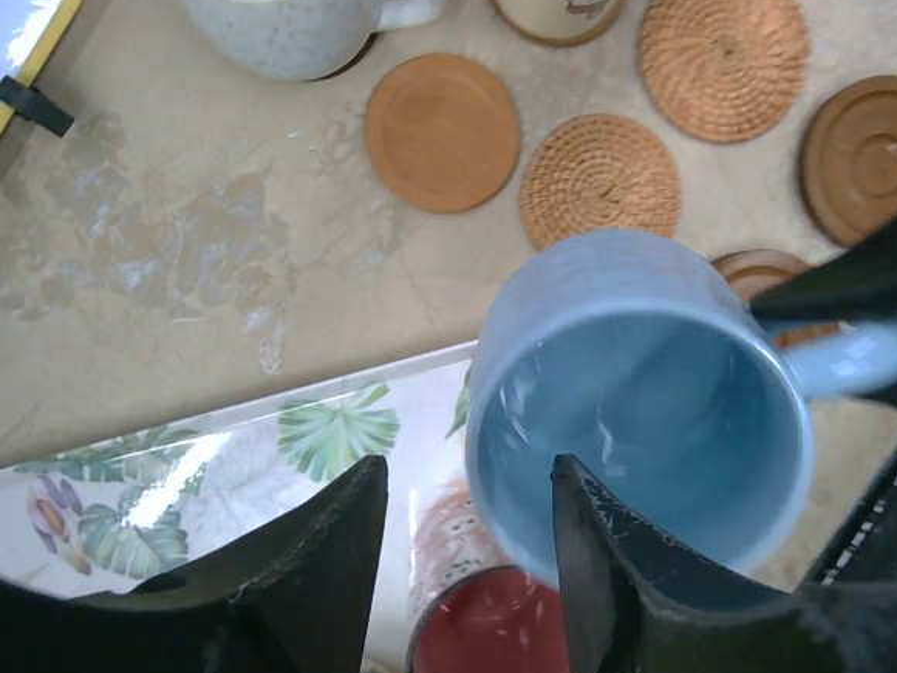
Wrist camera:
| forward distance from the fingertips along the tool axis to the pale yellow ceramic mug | 27.5 centimetres |
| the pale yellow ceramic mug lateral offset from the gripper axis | right by 3.8 centimetres |
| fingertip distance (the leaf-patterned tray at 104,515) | 30.5 centimetres |
